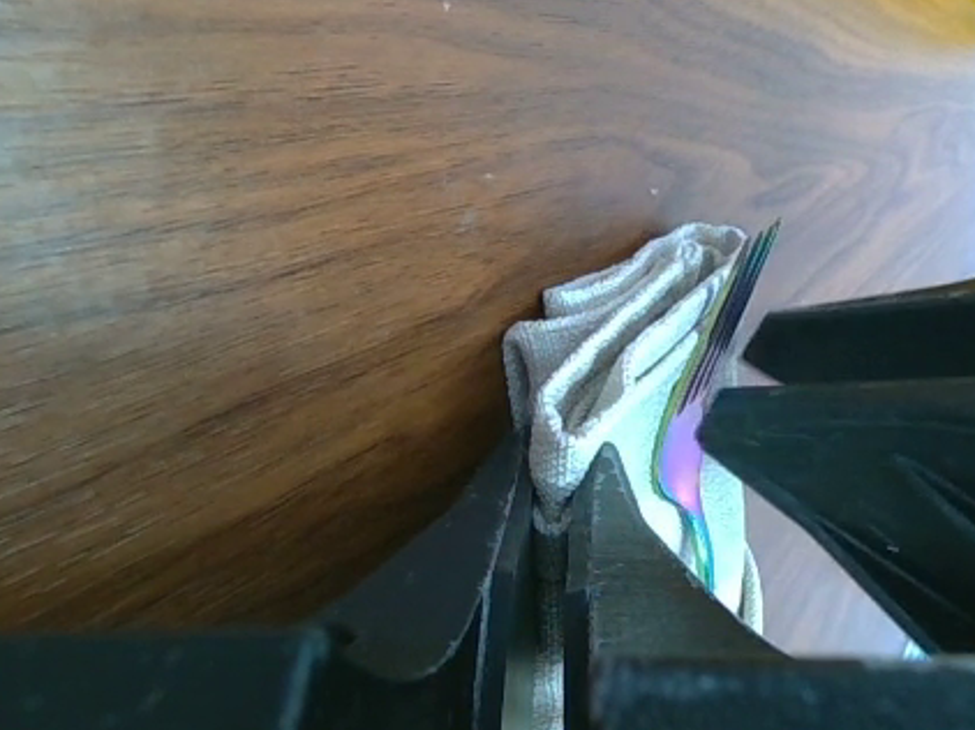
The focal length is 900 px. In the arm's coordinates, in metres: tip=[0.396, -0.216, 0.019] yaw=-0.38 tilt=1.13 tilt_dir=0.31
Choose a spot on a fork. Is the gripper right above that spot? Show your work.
Fork: pixel (678, 453)
Where the gripper would land: (512, 447)
Gap right in the image ≈ 0.020 m
Gap up in the image ≈ -0.003 m
Image right, in the arm's axes = (cos(yaw), sin(yaw)) = (cos(-0.38), sin(-0.38)) = (0.929, -0.371)
Image up, in the arm's axes = (-sin(yaw), cos(yaw)) = (0.371, 0.929)
Move = gap right × image right + gap up × image up = 0.020 × (0.929, -0.371) + (-0.003) × (0.371, 0.929) = (0.017, -0.010) m
Goal = tip + move = (0.396, -0.216) + (0.017, -0.010) = (0.413, -0.226) m
Length of the move = √(0.017² + (-0.010)²) = 0.01972 m
Lined up (within 0.02 m)? 0.01972 < 0.02, so yes
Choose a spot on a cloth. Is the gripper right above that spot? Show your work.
Cloth: pixel (590, 370)
Where the gripper would land: (512, 447)
Gap right in the image ≈ -0.005 m (as if seen from straight overhead; perspective puts the point's pixel right of the landing spot)
Gap up in the image ≈ 0.018 m
Image right, in the arm's axes = (cos(yaw), sin(yaw)) = (cos(-0.38), sin(-0.38)) = (0.929, -0.371)
Image up, in the arm's axes = (-sin(yaw), cos(yaw)) = (0.371, 0.929)
Move = gap right × image right + gap up × image up = -0.005 × (0.929, -0.371) + 0.018 × (0.371, 0.929) = (0.002, 0.019) m
Goal = tip + move = (0.396, -0.216) + (0.002, 0.019) = (0.398, -0.197) m
Length of the move = √(0.002² + 0.019²) = 0.019 m
Lined up (within 0.02 m)? 0.019 < 0.02, so yes
